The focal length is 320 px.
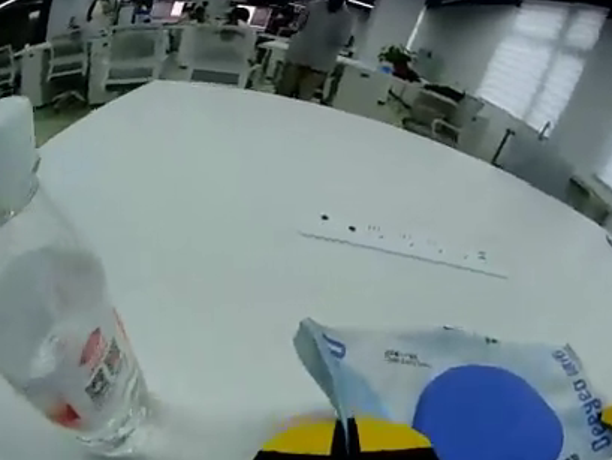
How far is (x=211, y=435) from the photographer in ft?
0.50

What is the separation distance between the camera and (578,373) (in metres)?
0.14

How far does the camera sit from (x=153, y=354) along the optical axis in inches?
7.30

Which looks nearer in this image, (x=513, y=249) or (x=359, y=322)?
(x=359, y=322)

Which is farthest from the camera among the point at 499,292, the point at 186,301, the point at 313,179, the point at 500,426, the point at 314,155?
the point at 314,155

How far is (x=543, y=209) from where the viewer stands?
729 millimetres

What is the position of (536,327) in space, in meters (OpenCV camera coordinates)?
(0.279, 0.110, 0.297)

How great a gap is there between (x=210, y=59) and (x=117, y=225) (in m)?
2.37

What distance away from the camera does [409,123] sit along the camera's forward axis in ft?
9.57

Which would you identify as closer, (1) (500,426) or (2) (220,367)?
(1) (500,426)

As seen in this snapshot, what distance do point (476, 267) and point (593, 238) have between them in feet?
2.72

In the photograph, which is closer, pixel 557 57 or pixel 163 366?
pixel 163 366

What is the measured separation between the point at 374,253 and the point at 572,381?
231 millimetres

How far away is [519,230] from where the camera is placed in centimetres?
52.7

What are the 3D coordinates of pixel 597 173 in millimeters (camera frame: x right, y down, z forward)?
(2399, -617, 1794)

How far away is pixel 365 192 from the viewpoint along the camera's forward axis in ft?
1.46

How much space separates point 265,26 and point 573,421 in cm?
348.0

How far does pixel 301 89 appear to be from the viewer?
2596mm

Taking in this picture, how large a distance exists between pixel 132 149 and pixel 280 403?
0.41 metres

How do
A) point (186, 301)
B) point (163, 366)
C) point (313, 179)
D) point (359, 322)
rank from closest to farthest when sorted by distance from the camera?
point (163, 366)
point (186, 301)
point (359, 322)
point (313, 179)

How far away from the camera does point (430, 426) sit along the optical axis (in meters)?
0.11

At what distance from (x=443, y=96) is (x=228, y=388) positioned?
3.46 metres

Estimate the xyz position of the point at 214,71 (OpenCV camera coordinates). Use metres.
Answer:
(-0.736, -1.257, 2.200)
